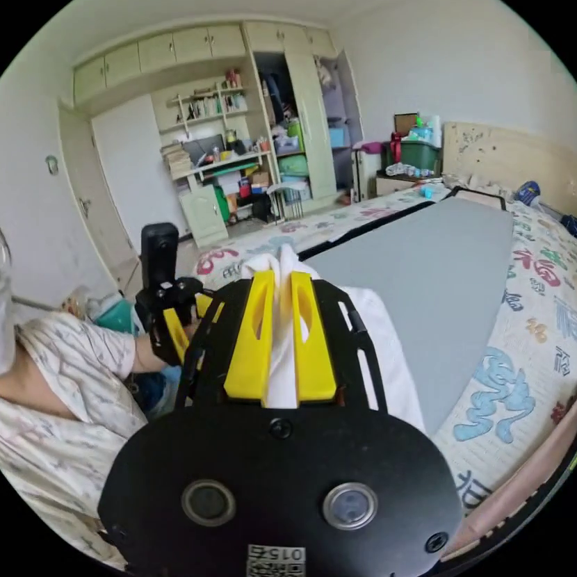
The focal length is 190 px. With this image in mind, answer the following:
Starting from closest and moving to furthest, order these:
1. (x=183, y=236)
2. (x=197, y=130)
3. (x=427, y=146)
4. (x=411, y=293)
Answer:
(x=411, y=293)
(x=427, y=146)
(x=197, y=130)
(x=183, y=236)

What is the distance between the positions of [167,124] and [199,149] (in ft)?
2.642

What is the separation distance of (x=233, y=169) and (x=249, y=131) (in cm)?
99.1

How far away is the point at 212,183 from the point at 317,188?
1776 mm

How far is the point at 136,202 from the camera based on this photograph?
2.553 m

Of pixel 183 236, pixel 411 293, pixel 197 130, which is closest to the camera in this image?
pixel 411 293

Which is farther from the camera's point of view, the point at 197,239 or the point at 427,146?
the point at 197,239

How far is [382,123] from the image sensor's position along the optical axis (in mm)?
2207

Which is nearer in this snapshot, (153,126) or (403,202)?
(403,202)

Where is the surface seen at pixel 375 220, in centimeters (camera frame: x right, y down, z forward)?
(43.3, -33.3, 87.4)

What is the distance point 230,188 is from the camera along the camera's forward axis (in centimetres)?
282.9

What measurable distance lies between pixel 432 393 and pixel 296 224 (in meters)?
0.952

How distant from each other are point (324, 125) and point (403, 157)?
151.7cm

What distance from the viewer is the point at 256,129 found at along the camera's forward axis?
248.5cm

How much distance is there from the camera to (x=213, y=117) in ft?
7.397

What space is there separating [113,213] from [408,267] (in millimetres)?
3899

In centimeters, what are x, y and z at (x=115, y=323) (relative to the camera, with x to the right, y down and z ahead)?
(-127.7, 28.0, 109.1)

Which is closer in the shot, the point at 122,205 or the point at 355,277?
the point at 355,277

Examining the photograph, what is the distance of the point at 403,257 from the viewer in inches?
22.42

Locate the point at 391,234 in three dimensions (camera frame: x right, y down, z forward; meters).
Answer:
(0.421, -0.215, 0.718)

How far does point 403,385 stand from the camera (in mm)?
283

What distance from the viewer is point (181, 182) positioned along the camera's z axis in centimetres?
235.5

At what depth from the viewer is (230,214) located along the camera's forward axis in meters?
2.943
